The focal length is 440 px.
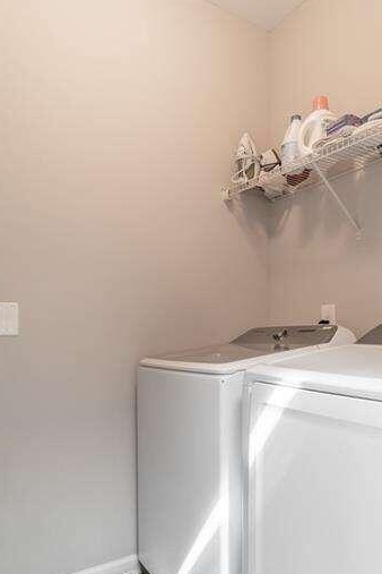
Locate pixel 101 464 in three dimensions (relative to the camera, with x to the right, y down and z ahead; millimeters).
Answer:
(-396, 786, 1910)

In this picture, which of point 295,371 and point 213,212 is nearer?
point 295,371

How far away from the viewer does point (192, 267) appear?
228 cm

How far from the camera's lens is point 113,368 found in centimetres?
199

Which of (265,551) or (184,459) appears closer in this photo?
(265,551)

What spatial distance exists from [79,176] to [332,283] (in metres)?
1.24

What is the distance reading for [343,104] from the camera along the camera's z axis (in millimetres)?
2137

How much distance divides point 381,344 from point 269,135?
1582mm

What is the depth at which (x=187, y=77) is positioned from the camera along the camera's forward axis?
2.39 metres

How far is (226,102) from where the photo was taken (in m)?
2.51

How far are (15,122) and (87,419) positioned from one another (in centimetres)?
122

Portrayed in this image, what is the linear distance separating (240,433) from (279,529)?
0.33 m

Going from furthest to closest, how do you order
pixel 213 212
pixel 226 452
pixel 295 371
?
1. pixel 213 212
2. pixel 226 452
3. pixel 295 371

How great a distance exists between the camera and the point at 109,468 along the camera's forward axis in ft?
6.32

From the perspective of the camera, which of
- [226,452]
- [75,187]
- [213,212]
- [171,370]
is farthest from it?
[213,212]

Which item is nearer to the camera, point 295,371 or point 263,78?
point 295,371

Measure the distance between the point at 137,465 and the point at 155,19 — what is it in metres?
2.10

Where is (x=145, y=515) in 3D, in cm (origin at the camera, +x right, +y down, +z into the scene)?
(-20, 100, 185)

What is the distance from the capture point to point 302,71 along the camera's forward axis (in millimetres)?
2431

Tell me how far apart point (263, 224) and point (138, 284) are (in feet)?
2.89

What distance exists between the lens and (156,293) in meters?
2.15

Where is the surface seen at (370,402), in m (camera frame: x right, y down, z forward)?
(0.37, 0.24, 0.88)

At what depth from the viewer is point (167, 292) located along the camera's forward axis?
218cm
